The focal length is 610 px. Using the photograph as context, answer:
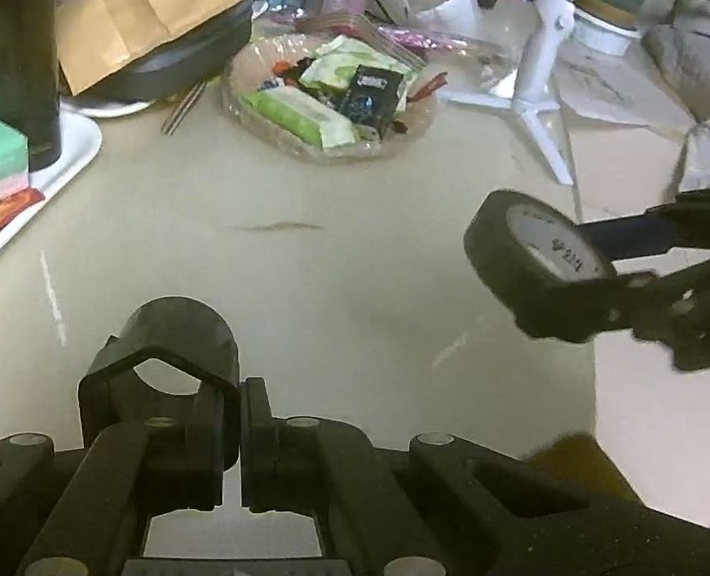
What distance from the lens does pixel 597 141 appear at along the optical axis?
4.301ft

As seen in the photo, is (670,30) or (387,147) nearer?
(387,147)

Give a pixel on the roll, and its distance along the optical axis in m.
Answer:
(537, 257), 0.220 m

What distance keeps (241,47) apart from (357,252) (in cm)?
30.1

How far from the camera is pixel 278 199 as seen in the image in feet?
1.63

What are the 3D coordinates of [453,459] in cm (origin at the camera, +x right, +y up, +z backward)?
(1.6, -2.7, -9.4)

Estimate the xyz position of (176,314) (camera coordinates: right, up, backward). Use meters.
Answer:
(-0.044, -0.007, -0.146)

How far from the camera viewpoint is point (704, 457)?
103.8 centimetres

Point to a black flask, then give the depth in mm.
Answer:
(15,20), 361 mm

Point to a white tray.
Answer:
(68, 167)

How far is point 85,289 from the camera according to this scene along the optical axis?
0.38 metres

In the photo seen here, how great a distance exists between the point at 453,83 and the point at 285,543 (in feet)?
1.90

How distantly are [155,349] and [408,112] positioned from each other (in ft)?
1.75

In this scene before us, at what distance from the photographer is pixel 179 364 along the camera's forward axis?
5.10 inches

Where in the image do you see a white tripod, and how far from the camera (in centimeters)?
(541,69), 63.3 centimeters

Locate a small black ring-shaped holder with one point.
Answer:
(170, 355)

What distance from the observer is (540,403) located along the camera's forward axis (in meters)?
0.41

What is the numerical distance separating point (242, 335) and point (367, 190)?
7.97 inches

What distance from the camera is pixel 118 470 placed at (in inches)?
3.14

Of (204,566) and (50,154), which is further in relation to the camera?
(50,154)

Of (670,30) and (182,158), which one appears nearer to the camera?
(182,158)

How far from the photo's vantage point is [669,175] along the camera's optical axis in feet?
4.37
